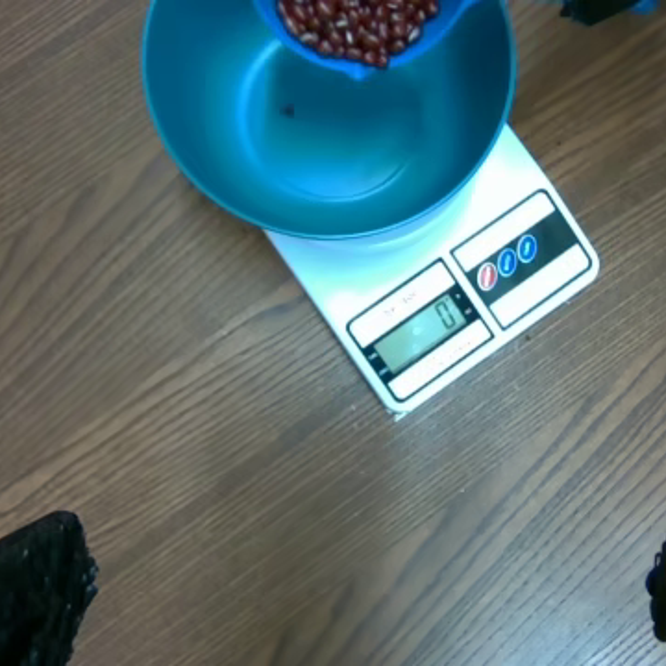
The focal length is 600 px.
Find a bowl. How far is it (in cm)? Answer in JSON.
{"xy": [328, 154], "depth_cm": 34.1}
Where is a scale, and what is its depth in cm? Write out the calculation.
Pixel: (430, 293)
Opposite edges: (332, 327), (547, 180)
Span in pixels = sqrt((547 - 332)**2 + (327 - 180)**2) = 260 px
Physical span ~ 15.1 cm
Distance from the camera = focal length * physical span / span in pixels = 600 * 15.1 / 260 = 34.8 cm
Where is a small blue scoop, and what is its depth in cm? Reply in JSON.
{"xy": [406, 58], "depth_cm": 25.7}
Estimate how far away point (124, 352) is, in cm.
35.3
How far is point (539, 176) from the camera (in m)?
0.350
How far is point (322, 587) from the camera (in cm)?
34.6
